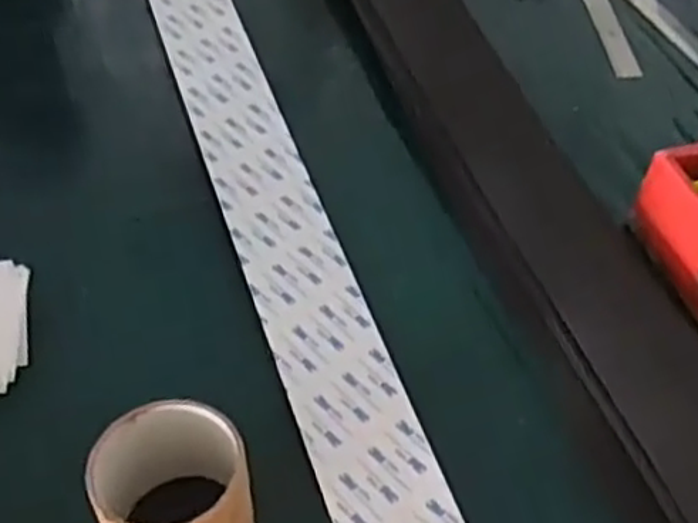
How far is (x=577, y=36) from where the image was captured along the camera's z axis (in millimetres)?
919

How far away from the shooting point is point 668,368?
0.59 metres

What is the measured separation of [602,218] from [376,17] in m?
0.30

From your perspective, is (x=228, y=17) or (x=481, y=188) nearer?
(x=481, y=188)

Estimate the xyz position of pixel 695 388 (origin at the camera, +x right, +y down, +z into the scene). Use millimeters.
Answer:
(228, 84, 579)

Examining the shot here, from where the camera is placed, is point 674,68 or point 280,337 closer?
point 280,337

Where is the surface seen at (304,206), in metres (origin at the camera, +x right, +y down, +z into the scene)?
(-0.035, -0.044, 0.721)

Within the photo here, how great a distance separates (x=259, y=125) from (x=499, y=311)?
278mm

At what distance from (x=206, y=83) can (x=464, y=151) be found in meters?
0.24

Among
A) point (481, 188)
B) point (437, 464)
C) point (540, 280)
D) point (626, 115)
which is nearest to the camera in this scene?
point (437, 464)

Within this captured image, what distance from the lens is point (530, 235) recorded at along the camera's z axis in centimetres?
68.2

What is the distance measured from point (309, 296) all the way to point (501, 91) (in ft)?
0.94

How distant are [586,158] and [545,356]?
0.910 ft

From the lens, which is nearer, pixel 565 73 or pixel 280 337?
pixel 280 337

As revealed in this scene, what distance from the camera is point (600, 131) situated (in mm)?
833

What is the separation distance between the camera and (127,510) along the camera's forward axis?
48.8 cm

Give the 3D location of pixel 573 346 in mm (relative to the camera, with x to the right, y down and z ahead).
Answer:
(154, 58, 608)

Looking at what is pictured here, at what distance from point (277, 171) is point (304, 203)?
0.142 ft

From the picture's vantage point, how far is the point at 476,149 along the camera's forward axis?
2.454ft

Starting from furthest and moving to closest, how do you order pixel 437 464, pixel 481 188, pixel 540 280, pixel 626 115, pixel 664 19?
pixel 664 19, pixel 626 115, pixel 481 188, pixel 540 280, pixel 437 464

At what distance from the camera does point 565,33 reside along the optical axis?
932 mm

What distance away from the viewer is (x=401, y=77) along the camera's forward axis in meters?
0.82

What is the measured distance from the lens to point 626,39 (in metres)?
0.89
